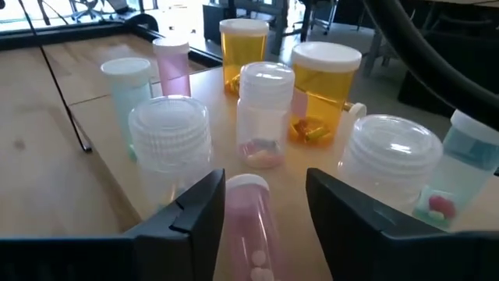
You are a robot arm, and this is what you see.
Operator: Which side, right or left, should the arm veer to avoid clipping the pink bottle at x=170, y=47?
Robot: right
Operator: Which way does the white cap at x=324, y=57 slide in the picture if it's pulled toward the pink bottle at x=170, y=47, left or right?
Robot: left
